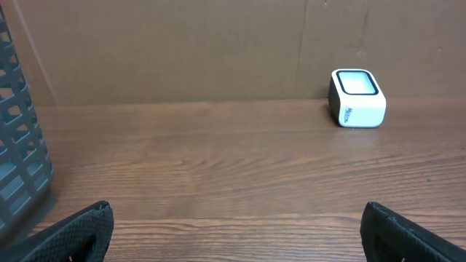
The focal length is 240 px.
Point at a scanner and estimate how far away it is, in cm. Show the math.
Pixel: (357, 97)
Endpoints: (328, 98), (384, 98)
Size in the image = 384 - 328 = 56 px
Actual size ≈ 11.3 cm
Distance from the camera = focal length · actual size / size in the image = 240 · 11.3 / 56 = 48.4 cm
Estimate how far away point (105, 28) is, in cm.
55.8
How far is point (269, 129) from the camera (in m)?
0.494
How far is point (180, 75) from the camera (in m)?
0.610
